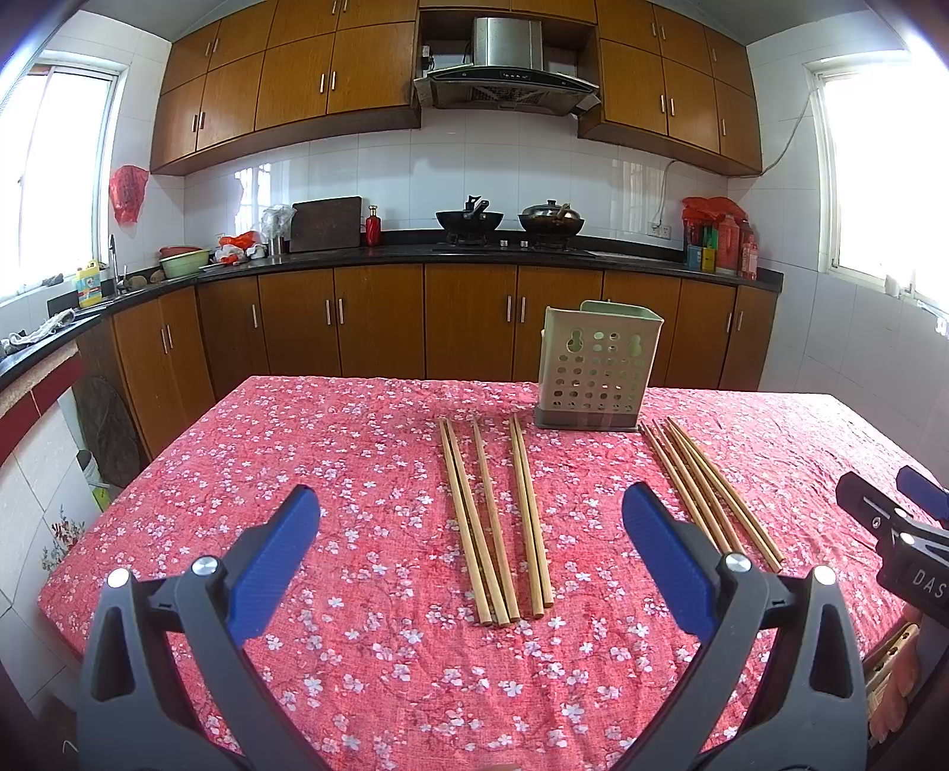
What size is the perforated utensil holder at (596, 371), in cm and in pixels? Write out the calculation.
Real size ~ 15.6 cm
Edge pixels: (592, 431), (605, 300)
Size in pixels = sqrt((605 - 592)**2 + (431 - 300)**2) = 132 px
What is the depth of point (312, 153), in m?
1.594
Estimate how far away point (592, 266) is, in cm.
139.6
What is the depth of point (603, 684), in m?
0.146
